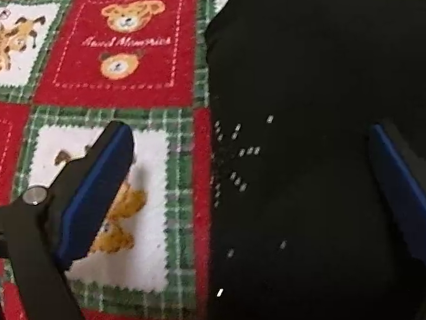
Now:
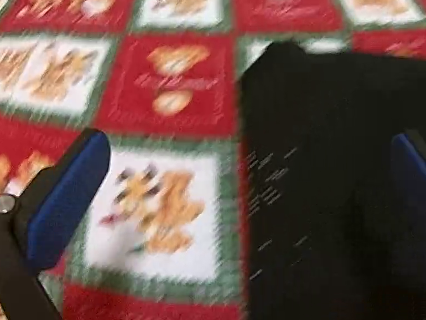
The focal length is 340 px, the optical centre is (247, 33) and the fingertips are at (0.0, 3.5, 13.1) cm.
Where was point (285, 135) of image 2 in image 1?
[253, 100]
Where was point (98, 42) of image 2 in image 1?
[49, 5]
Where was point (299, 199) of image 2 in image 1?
[267, 187]
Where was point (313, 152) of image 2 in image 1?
[289, 123]
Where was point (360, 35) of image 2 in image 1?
out of view
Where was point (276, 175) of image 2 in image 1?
[243, 155]
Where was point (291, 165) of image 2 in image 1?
[262, 142]
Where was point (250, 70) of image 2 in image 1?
[215, 21]
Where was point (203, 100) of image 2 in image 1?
[158, 59]
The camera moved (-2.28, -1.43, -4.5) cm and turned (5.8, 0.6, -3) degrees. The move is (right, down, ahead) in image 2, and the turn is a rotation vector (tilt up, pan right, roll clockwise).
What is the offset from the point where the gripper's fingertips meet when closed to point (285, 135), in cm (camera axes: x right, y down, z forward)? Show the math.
In image 1: (253, 100)
Lens distortion: small
Corrected for the turn = (253, 100) rotated by (-5.8, -0.6, 3) degrees = (245, 137)
Disparity in x = 245 − 285 = -40 px
Pixels from centre = 245 − 247 = -2 px
Depth = (focal length × move right − pixels from centre × move ahead) / disparity = (340 × (-2.28) − (-2) × (-4.5)) / (-40) = (-775.2 − 9) / (-40) = -784.2 / (-40) = 19.6 cm
Right of the camera ≈ 2.3 cm
Down from the camera ≈ 6.0 cm
Offset = (right, down, depth) − fingertips = (2.3, 6.0, 19.6) − (0.0, 3.5, 13.1) = (2.3, 2.5, 6.5) cm
If I closed now, would that point be between the fingertips? no
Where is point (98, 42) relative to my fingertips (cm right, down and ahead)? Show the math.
In image 1: (49, 5)
Lens distortion: too large to triangulate
Depth ≈ 26.4 cm
Right of the camera ≈ -12.4 cm
Down from the camera ≈ 0.8 cm
Offset = (right, down, depth) − fingertips = (-12.4, 0.8, 26.4) − (0.0, 3.5, 13.1) = (-12.4, -2.7, 13.3) cm
If I closed now, would that point be between the fingertips? no
